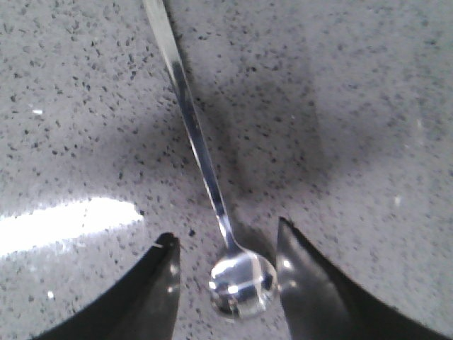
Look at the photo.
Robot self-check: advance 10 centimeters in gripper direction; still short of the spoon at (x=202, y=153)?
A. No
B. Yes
A. No
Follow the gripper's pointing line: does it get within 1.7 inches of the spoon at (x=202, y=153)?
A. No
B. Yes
B. Yes
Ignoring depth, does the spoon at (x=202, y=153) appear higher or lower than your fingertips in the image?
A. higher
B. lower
A. higher
